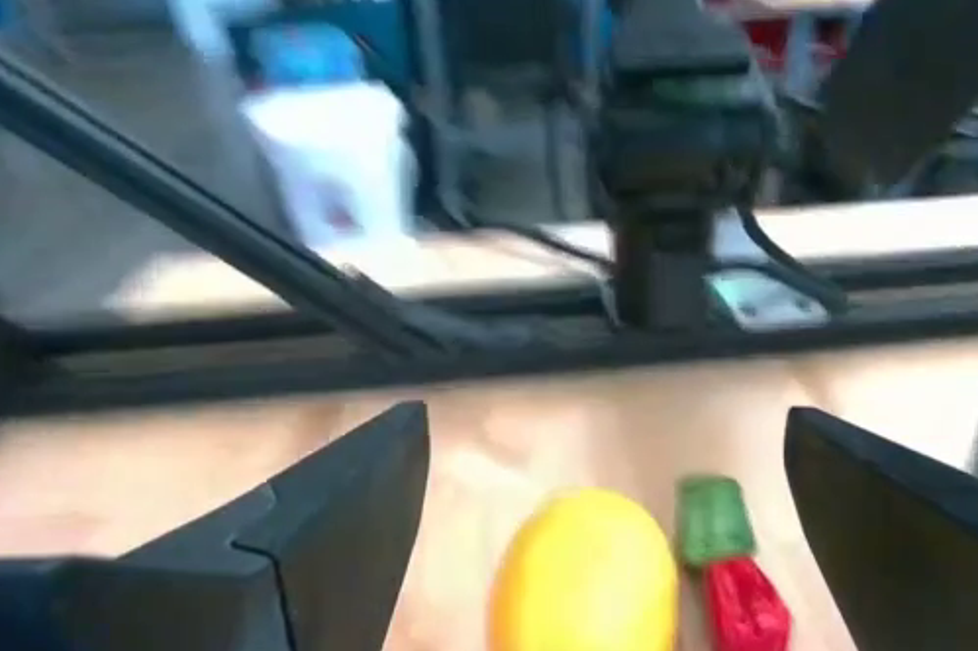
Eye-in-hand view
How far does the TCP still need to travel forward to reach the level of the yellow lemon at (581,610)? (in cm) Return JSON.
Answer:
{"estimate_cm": 3.2}
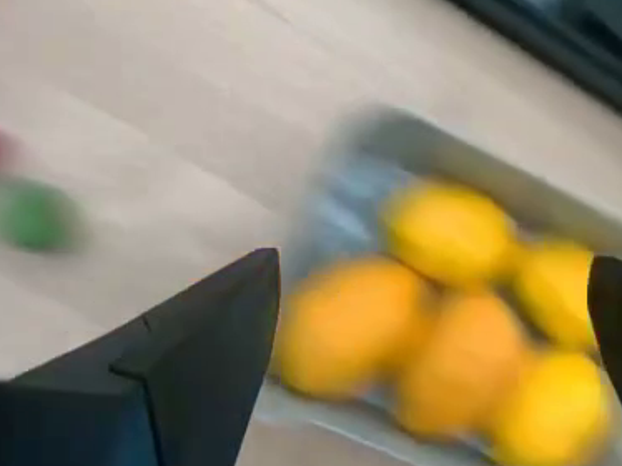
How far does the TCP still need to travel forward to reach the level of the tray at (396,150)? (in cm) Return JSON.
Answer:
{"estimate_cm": 16.1}
